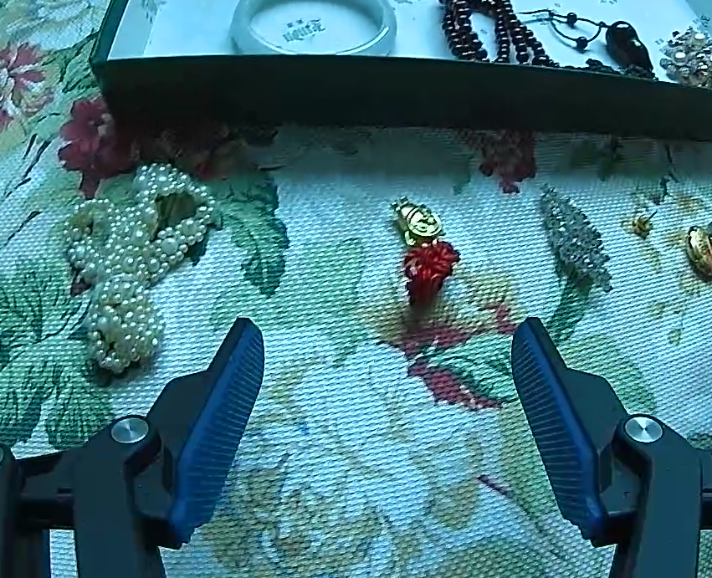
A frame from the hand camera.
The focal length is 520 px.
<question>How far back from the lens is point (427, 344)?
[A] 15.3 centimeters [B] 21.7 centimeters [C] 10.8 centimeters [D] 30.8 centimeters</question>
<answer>A</answer>
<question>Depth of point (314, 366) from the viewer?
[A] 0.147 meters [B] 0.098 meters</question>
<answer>A</answer>
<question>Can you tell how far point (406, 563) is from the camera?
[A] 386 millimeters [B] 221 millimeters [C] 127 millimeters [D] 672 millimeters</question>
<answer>C</answer>
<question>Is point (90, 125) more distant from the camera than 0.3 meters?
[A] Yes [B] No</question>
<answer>B</answer>
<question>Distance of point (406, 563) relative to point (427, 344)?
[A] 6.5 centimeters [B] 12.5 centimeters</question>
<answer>A</answer>
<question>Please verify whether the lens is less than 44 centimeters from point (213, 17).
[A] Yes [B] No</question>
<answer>A</answer>
